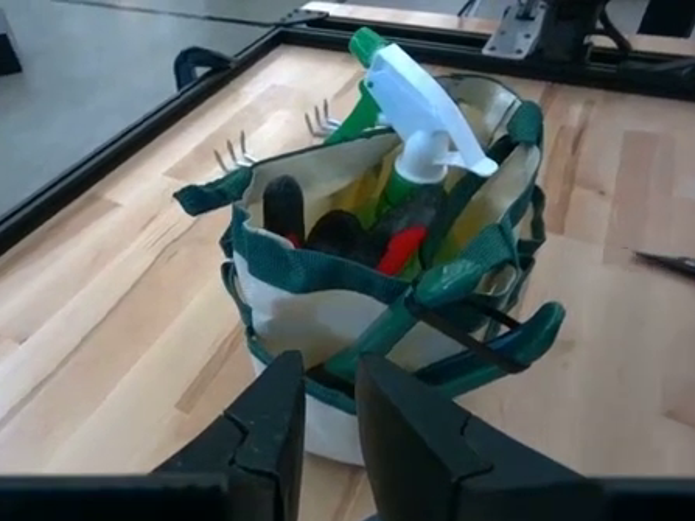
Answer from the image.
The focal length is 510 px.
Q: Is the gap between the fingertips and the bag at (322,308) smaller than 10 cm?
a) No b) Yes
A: b
